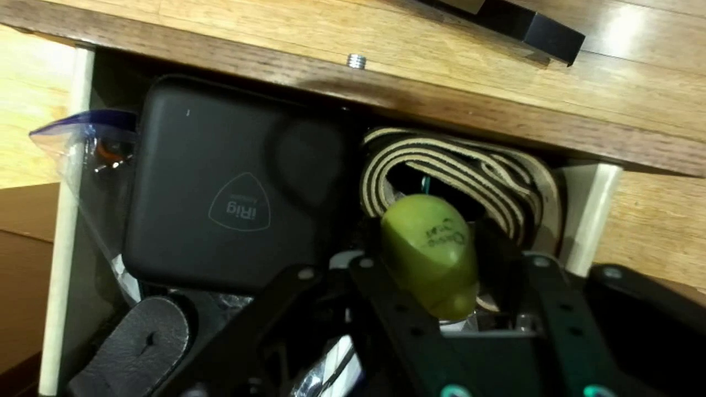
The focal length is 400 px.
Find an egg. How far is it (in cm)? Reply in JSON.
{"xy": [433, 248], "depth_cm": 15.3}
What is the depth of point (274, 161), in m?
0.223
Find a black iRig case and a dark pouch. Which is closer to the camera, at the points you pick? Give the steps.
Black iRig case: pixel (237, 193), depth ≈ 22.1 cm
Dark pouch: pixel (138, 342), depth ≈ 25.7 cm
Depths: 22.1 < 25.7
Closer: black iRig case
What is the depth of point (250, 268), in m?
0.228
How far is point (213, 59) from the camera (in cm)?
19.3
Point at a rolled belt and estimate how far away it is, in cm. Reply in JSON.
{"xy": [469, 171], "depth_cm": 23.8}
